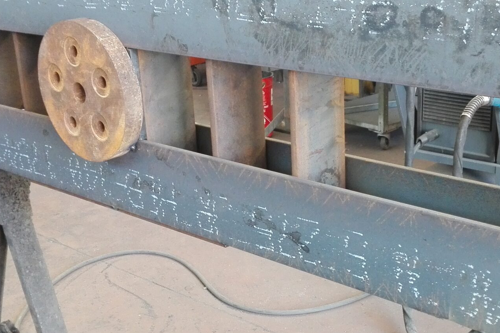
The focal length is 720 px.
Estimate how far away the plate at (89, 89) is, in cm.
122.1
